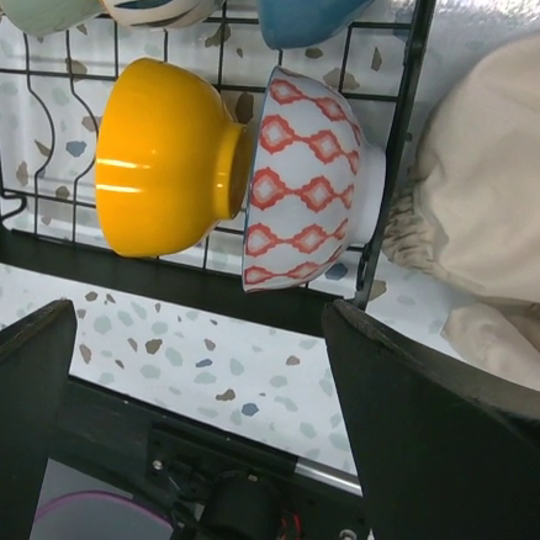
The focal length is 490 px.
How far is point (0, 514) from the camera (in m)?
0.095
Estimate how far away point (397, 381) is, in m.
0.093
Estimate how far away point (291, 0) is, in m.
0.189
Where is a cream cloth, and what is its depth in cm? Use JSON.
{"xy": [490, 218], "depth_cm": 22.5}
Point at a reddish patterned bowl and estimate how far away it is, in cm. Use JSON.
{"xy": [317, 183], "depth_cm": 20.3}
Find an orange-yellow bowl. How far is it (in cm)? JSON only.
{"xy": [174, 157], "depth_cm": 22.9}
